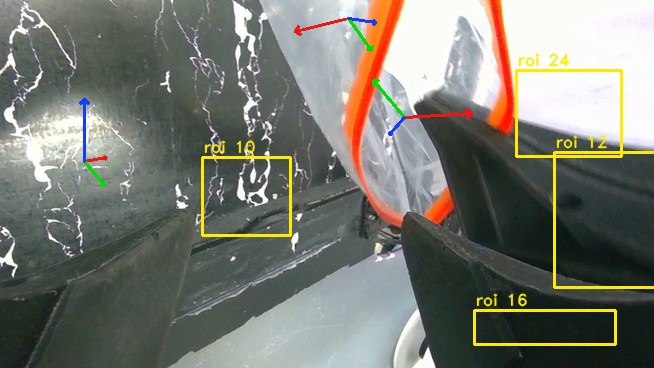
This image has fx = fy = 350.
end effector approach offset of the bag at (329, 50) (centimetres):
24.8
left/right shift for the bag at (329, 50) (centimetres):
right: 3.1
